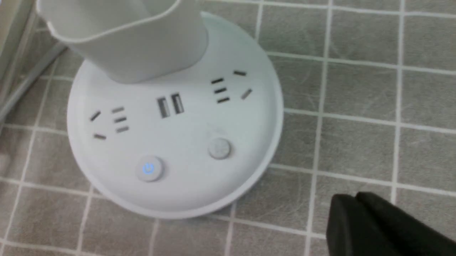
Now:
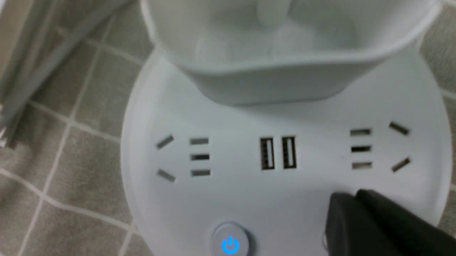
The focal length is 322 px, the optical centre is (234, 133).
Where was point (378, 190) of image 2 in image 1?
[236, 112]
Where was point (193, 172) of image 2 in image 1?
[117, 130]
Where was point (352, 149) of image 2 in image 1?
[215, 92]
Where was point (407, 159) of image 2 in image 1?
[250, 89]
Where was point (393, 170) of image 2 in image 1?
[242, 98]
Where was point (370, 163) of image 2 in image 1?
[228, 98]
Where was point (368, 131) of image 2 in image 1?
[222, 79]
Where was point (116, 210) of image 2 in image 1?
[77, 184]
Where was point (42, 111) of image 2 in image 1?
[15, 128]
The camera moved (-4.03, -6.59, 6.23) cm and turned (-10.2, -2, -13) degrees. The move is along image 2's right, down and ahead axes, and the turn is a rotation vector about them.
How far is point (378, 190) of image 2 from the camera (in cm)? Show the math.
Match in image 1: (236, 112)
Lens distortion: small
With the camera's turn undone = (236, 112) rotated by (10.2, 2, 13) degrees = (259, 56)
Parallax in y = 56 - 190 = -134 px
Pixels from centre = 56 - 133 = -77 px
Depth = (focal length × move down - pixels from centre × move ahead) / parallax = (322 × (-6.59) - (-77) × 6.23) / (-134) = (-2121.98 - (-479.71)) / (-134) = -1642.27 / (-134) = 12.3 cm
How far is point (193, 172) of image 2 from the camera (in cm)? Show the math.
Match in image 1: (117, 130)
Lens distortion: small
With the camera's turn undone = (117, 130) rotated by (10.2, 2, 13) degrees = (137, 47)
Parallax in y = 47 - 172 = -125 px
Pixels from centre = 47 - 133 = -86 px
Depth = (focal length × move down - pixels from centre × move ahead) / parallax = (322 × (-6.59) - (-86) × 6.23) / (-125) = (-2121.98 - (-535.78)) / (-125) = -1586.2 / (-125) = 12.7 cm
